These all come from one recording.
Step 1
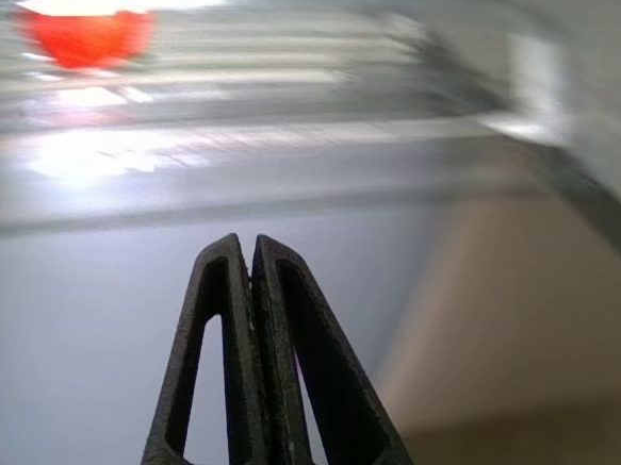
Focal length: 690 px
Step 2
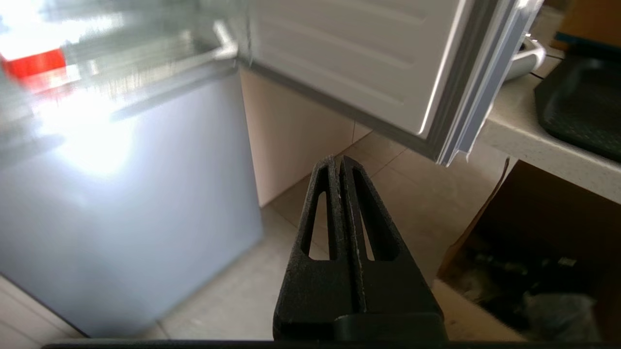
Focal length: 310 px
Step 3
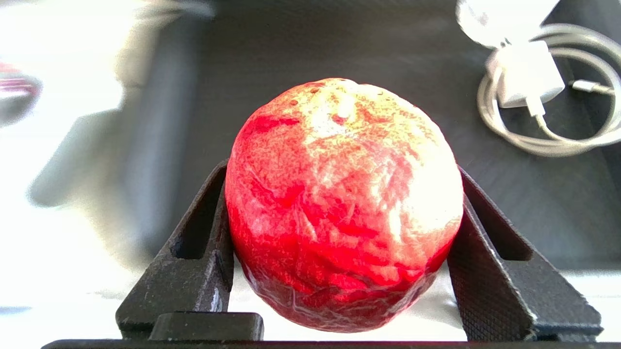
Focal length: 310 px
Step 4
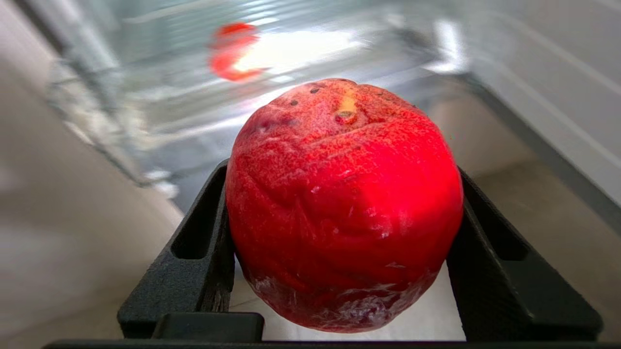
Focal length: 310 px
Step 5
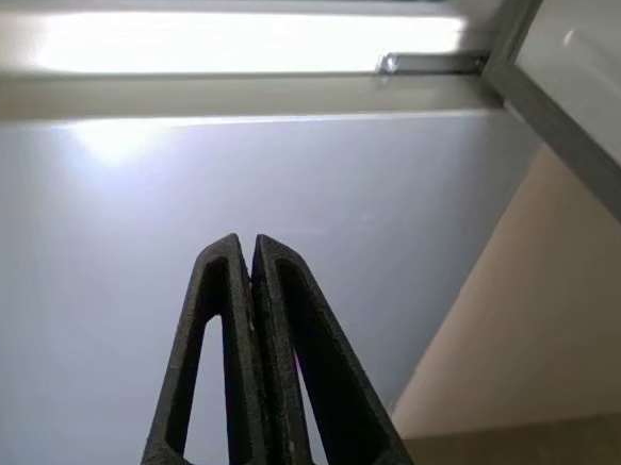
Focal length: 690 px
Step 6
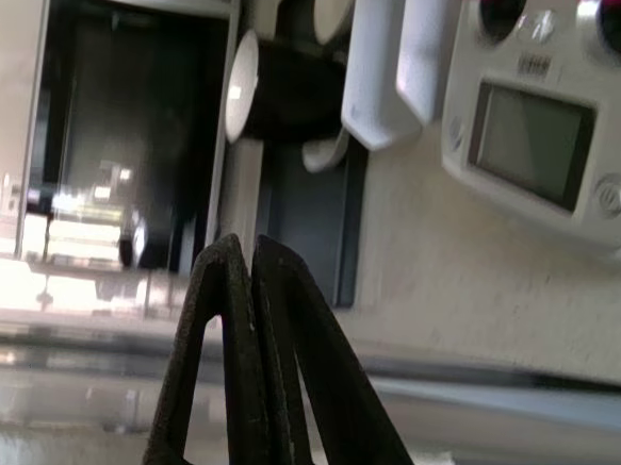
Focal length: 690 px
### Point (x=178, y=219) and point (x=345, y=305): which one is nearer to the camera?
Point (x=345, y=305)

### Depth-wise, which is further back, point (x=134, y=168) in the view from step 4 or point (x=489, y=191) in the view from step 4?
Point (x=489, y=191) in the view from step 4

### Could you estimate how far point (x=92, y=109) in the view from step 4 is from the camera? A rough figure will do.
0.35 m

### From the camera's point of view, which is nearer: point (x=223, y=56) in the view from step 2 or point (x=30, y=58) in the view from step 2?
Point (x=30, y=58) in the view from step 2

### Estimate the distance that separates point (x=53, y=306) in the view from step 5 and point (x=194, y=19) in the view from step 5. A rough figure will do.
0.27 m

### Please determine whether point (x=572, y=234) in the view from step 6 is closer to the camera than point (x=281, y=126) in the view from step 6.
Yes

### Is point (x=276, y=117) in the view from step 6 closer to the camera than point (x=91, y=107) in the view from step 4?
No

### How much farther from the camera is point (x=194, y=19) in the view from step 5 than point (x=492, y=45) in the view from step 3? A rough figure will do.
0.21 m

